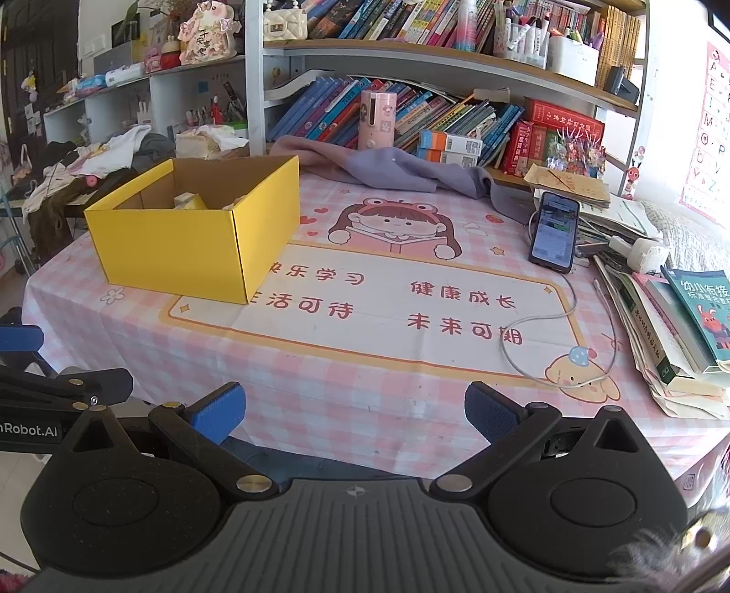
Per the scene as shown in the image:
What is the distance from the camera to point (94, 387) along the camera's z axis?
126 millimetres

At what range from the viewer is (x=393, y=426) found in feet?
1.043

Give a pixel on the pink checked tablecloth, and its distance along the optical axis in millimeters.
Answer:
(320, 388), 312 millimeters

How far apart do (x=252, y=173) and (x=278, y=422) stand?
367mm

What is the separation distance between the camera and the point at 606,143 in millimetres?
677

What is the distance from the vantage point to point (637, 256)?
39.5 cm

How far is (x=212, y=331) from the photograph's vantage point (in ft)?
1.131

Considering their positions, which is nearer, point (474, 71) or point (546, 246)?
point (546, 246)

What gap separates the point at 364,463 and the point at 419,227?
0.380 m

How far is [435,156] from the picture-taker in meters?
0.727

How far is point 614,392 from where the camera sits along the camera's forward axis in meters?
0.291

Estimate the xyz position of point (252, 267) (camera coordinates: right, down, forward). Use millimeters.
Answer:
(-115, -41, 374)

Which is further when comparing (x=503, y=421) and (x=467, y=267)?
(x=467, y=267)

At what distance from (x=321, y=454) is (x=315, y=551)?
1.261ft

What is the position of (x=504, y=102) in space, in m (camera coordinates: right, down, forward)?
(0.390, -0.518, 0.702)

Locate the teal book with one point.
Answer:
(703, 306)

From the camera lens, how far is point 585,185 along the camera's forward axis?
0.547 metres

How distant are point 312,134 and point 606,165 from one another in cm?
79.9

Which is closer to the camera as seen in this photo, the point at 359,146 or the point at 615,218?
the point at 615,218
